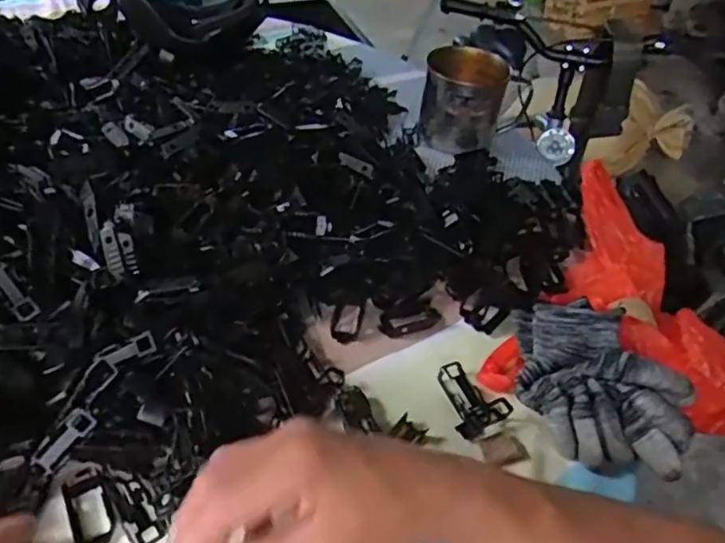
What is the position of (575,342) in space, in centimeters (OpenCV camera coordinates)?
(15.8, 5.3, 46.1)

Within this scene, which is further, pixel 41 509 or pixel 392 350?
pixel 392 350

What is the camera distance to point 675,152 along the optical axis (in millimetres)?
2174

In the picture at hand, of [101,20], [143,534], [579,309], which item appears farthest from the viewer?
[101,20]

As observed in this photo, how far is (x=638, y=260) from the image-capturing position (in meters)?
0.55

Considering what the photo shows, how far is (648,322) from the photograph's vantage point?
49.1 cm

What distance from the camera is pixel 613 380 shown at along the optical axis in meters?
0.42

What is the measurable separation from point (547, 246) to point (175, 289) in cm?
34.1

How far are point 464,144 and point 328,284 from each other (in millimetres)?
303

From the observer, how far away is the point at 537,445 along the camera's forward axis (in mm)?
428

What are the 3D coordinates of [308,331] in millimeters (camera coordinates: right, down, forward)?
(-42, 47, 489)

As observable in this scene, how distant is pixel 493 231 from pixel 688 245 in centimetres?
68.6

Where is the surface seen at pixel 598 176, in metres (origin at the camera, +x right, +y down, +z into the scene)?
(0.213, -0.086, 0.563)

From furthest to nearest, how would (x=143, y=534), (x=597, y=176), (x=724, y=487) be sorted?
(x=724, y=487), (x=597, y=176), (x=143, y=534)

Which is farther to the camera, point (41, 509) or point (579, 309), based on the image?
point (579, 309)

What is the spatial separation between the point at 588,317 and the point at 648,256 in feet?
0.45

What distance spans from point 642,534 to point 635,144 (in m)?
2.07

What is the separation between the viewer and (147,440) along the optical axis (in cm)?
39.1

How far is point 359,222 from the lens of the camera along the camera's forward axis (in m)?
0.55

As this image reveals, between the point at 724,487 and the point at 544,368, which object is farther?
the point at 724,487

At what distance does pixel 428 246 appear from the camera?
0.54 meters

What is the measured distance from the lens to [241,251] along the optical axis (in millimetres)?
511

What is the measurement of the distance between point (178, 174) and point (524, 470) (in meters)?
0.36
